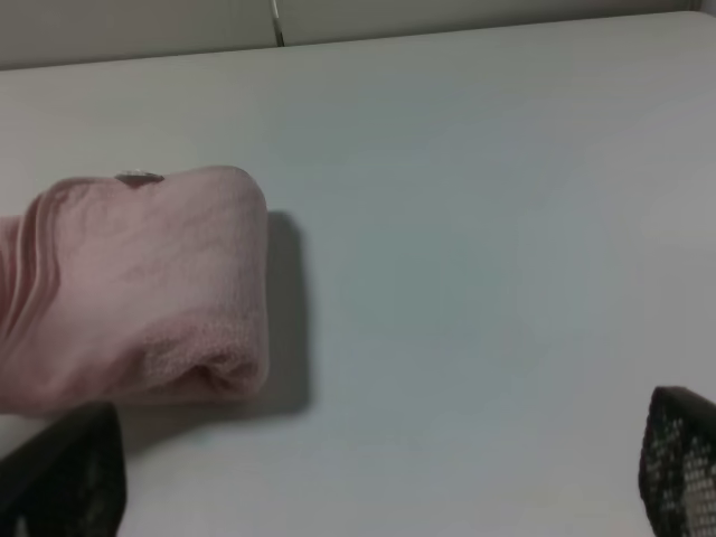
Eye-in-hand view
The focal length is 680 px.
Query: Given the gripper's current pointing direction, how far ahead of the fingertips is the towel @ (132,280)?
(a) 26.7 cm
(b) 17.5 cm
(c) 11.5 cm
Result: (a) 26.7 cm
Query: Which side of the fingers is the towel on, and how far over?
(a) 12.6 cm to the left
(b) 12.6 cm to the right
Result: (a) 12.6 cm to the left
